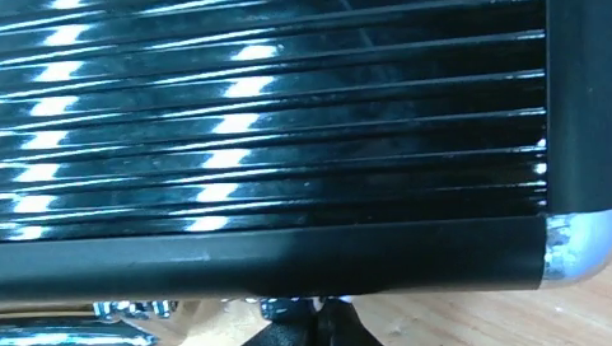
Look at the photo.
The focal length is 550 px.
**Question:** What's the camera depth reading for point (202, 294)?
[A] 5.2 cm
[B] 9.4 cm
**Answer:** B

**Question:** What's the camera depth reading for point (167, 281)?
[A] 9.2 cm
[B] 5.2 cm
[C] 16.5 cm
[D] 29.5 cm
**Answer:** A

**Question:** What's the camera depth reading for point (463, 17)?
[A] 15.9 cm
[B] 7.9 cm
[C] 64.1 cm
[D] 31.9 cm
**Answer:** B

